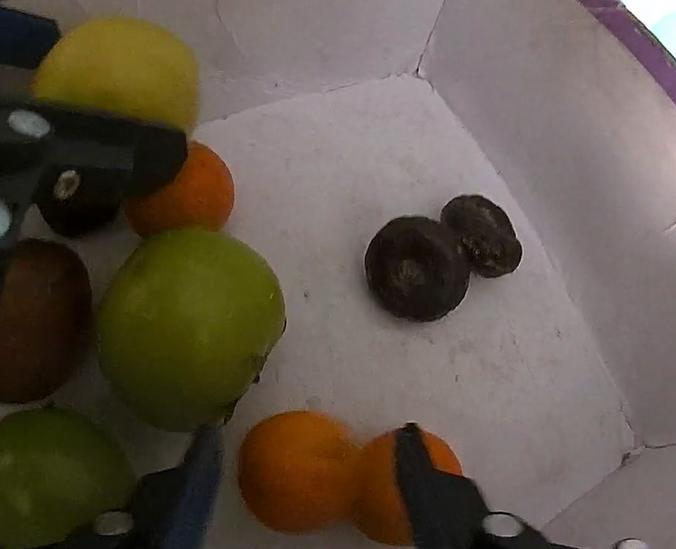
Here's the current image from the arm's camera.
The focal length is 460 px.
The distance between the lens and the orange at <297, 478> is 13 centimetres.
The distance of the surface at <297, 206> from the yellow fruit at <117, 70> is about 11 centimetres.
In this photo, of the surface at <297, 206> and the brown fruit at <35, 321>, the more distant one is the surface at <297, 206>.
